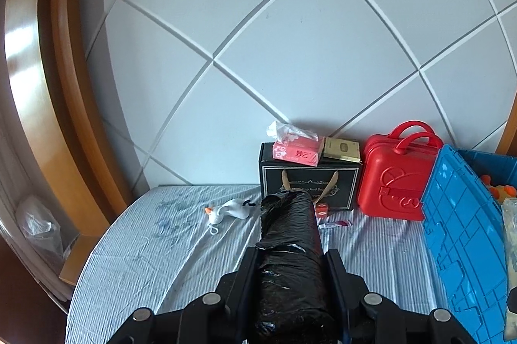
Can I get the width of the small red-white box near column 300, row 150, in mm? 70 mm
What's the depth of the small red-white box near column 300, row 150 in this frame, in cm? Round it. 58 cm
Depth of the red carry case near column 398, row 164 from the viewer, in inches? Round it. 22 in
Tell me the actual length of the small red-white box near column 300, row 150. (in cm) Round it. 12 cm
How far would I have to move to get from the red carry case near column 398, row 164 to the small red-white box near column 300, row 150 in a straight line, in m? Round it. 0.26 m
